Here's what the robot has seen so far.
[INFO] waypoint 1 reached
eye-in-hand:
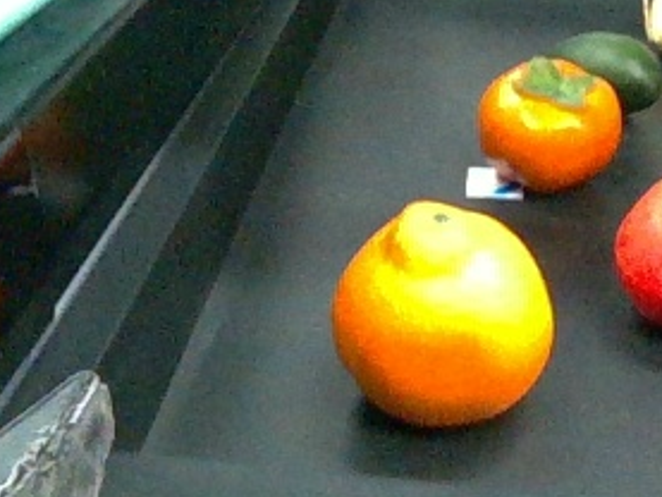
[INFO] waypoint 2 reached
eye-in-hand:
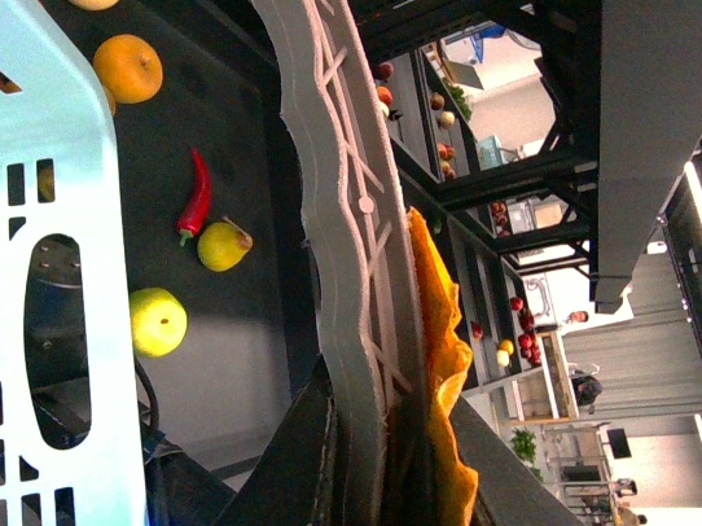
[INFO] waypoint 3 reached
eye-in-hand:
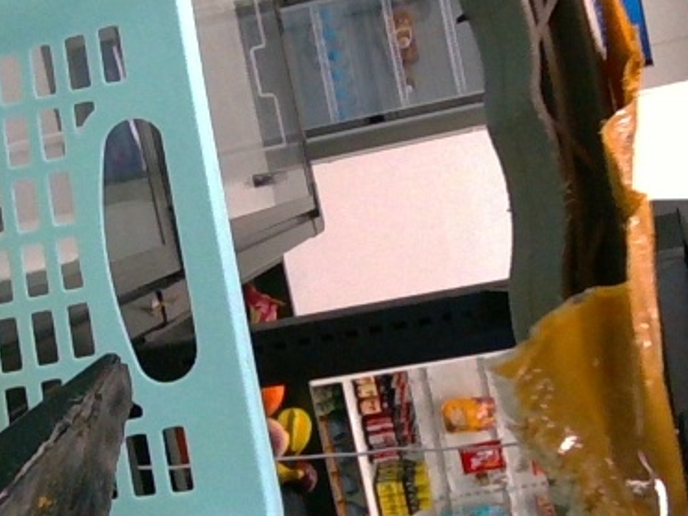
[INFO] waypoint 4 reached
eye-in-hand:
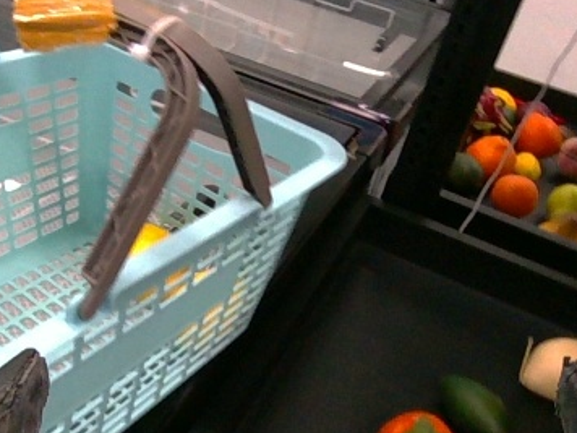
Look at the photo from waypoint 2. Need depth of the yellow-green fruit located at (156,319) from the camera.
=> approx. 22.2 in
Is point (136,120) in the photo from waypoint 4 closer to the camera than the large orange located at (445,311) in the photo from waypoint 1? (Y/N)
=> N
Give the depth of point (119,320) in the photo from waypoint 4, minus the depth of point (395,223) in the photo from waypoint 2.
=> 10.2 in
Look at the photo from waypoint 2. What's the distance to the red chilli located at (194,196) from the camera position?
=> approx. 29.1 in
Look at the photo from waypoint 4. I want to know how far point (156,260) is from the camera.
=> approx. 12.6 in
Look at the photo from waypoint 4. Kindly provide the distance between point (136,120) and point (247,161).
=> approx. 9.8 in
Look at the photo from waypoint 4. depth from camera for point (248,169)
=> approx. 14.4 in
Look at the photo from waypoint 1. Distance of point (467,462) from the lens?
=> approx. 15.7 in
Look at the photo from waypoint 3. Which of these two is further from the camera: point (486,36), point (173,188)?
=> point (173,188)
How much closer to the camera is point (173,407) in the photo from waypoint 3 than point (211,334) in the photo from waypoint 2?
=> 16.7 in
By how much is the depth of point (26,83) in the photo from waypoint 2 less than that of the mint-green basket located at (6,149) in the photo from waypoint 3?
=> 2.8 in
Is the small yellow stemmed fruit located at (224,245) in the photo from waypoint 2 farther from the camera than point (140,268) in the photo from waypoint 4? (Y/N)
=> Y
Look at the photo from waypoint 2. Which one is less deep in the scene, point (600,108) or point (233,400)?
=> point (600,108)
